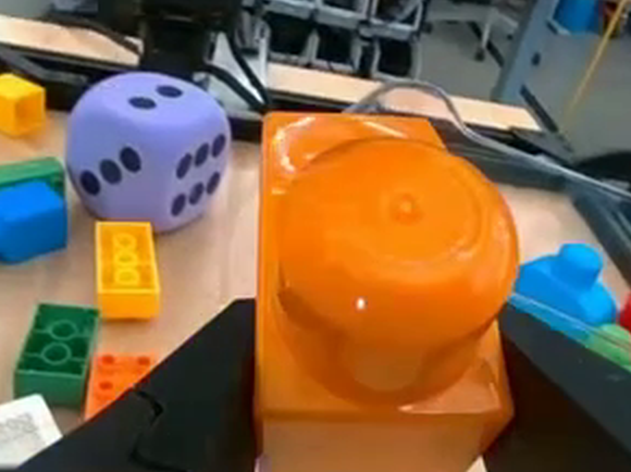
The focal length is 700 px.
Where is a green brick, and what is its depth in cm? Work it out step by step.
Position in the image: (55, 359)
Edge pixels: (26, 348), (90, 360)
Apparent size = √((90 - 26)² + (360 - 348)²) = 65 px
Real size ≈ 3.3 cm
Distance from the camera = focal length · real size / apparent size = 700 · 3.3 / 65 = 35.5 cm
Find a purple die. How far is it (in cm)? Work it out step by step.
Position in the image: (146, 125)
Edge pixels: (68, 132), (225, 168)
Apparent size = √((225 - 68)² + (168 - 132)²) = 161 px
Real size ≈ 10.3 cm
Distance from the camera = focal length · real size / apparent size = 700 · 10.3 / 161 = 44.8 cm
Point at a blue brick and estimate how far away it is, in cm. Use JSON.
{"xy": [11, 231], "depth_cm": 39.4}
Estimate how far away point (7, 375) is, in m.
0.339
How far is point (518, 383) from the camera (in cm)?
8.2
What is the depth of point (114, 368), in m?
0.327
